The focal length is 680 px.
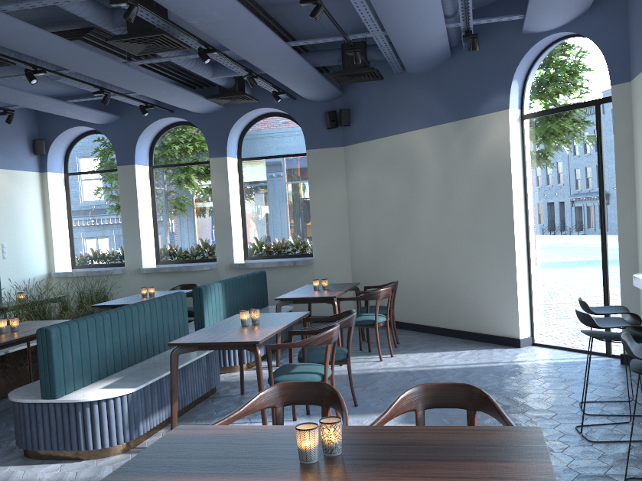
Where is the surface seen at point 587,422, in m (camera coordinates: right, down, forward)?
(1.92, 1.31, 4.82)

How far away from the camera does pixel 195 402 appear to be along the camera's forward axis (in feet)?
19.7

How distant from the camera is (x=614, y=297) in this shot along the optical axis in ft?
22.2

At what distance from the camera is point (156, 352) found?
6.13 metres

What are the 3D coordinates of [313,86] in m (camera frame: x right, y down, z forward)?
(-0.10, -2.08, 9.21)

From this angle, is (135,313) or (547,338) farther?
(547,338)

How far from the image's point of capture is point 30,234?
11.2 metres

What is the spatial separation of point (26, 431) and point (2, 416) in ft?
5.05

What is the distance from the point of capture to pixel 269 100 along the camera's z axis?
417 inches

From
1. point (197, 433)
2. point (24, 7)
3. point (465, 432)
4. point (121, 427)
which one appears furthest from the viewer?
point (24, 7)

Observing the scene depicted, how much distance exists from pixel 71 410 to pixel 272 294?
20.0 ft

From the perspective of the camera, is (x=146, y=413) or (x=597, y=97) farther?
(x=597, y=97)

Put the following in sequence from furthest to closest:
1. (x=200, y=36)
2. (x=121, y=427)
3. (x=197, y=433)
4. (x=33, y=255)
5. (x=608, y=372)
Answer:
(x=33, y=255), (x=200, y=36), (x=608, y=372), (x=121, y=427), (x=197, y=433)

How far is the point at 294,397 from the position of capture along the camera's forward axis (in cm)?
328

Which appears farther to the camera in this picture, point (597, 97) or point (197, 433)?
point (597, 97)

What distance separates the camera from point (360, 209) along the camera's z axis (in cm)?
1010

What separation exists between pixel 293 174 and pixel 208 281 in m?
2.21

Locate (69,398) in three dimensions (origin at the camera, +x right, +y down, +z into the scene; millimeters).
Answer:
(-1743, 1092, 4719)

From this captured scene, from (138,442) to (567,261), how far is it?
475 centimetres

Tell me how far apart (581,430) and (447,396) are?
202cm

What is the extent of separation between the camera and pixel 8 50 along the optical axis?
7.64 m

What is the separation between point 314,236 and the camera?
10.5 meters

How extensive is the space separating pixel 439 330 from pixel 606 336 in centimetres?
433
